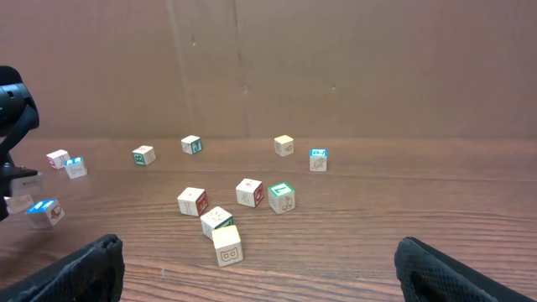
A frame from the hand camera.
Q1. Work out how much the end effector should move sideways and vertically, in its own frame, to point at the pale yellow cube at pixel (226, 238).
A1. Move the gripper 46mm to the left and 152mm down.

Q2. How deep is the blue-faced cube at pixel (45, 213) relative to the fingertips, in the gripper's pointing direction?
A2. That'd be 244mm.

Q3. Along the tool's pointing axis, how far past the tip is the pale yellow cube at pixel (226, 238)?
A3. Estimated 171mm.

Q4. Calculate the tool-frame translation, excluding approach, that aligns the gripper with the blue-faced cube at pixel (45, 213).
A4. To line the gripper up with the blue-faced cube at pixel (45, 213) in its own frame, it should move 322mm to the left and 176mm down.

